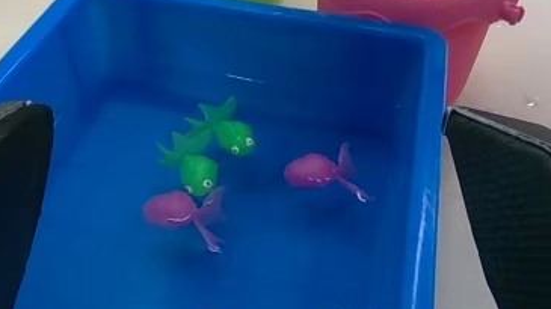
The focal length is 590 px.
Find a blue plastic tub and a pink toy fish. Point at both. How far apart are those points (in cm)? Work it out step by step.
Blue plastic tub: pixel (322, 275), depth ≈ 25.4 cm
Pink toy fish: pixel (171, 208), depth ≈ 27.2 cm
Difference in the image plane ≈ 7.1 cm
Depth difference = 27.2 - 25.4 = 1.8 cm
Straight-line distance = √(difference in the image plane² + depth difference²) = √(7.1² + 1.8²) = 7.3 cm
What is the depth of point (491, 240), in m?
0.09
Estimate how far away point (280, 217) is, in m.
0.28
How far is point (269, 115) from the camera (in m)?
0.32
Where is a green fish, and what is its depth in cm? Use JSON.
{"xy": [234, 136], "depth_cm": 30.5}
